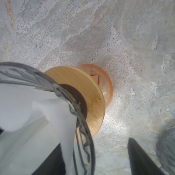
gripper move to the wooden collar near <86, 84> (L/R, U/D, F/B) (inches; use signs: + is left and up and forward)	(+0.5, +1.5, +1.7)
